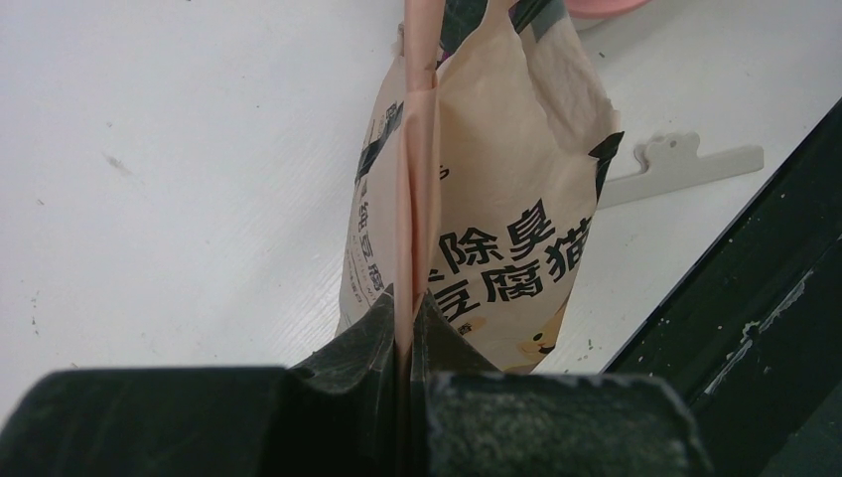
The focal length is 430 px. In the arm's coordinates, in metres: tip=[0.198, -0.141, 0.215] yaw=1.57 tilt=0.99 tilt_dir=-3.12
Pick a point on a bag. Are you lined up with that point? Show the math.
Bag: pixel (496, 199)
Going straight down, the gripper lands at: (434, 289)
Offset right in the picture ≈ 0.029 m
Offset up in the picture ≈ 0.033 m
Picture right, in the arm's axes = (cos(yaw), sin(yaw)) = (cos(1.57), sin(1.57)) = (0.001, 1.000)
Picture up, in the arm's axes = (-sin(yaw), cos(yaw)) = (-1.000, 0.001)
Move = offset right × picture right + offset up × picture up = 0.029 × (0.001, 1.000) + 0.033 × (-1.000, 0.001) = (-0.033, 0.029) m
Goal = tip + move = (0.198, -0.141) + (-0.033, 0.029) = (0.165, -0.112) m
Length of the move = √((-0.033)² + 0.029²) = 0.044 m
Lined up (within 0.02 m)? 0.044 ≥ 0.02, so no
